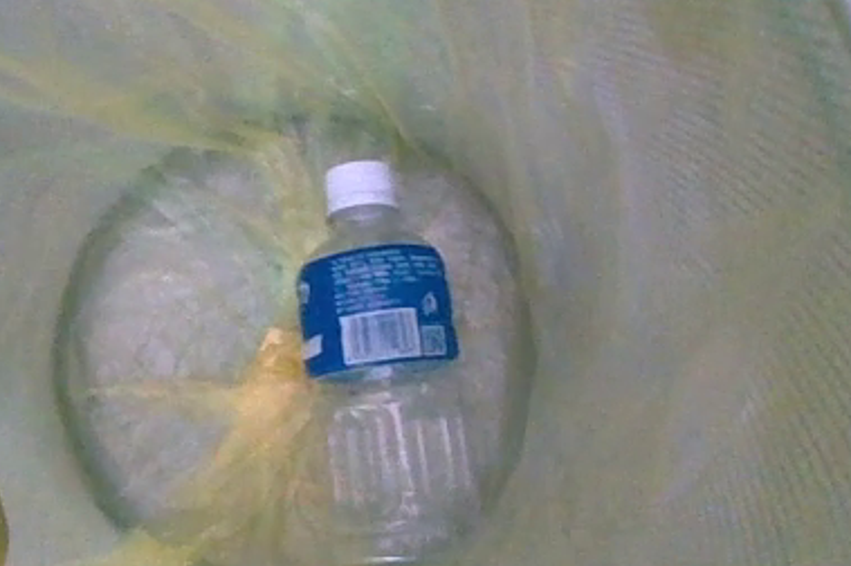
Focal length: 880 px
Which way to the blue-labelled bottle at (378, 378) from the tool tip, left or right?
Left.
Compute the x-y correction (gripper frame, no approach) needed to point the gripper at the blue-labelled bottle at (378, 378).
Left: 1.9 cm / down: 15.0 cm.
